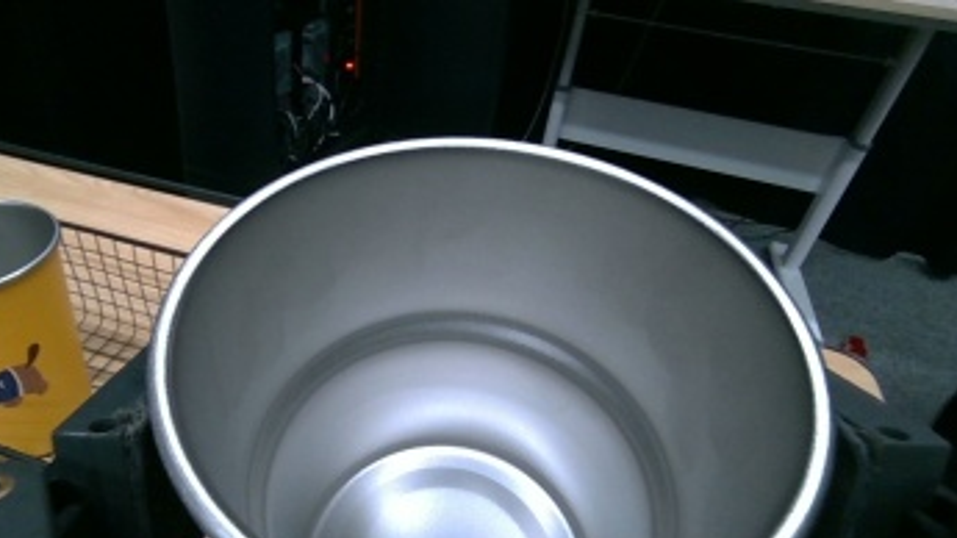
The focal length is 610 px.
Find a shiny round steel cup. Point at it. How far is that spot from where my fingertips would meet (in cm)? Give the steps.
Where the fingertips would meet: pixel (457, 367), depth ≈ 11.2 cm
Shiny round steel cup: pixel (489, 392), depth ≈ 12.7 cm
Ahead = object depth − fingertip depth = 12.7 − 11.2 = 1.5 cm
Right of the fingertips ≈ 0.8 cm
Down from the fingertips ≈ 0.6 cm
Distance = √(ahead² + right² + down²) = √(1.5² + 0.8² + 0.6²) = 1.8 cm
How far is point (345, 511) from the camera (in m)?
0.12
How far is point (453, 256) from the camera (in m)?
0.11
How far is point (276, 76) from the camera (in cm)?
143.8
